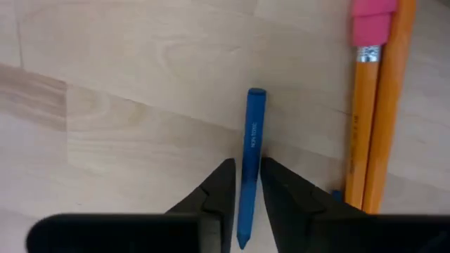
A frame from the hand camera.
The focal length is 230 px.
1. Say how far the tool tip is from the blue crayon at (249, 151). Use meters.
Roughly 0.015 meters.
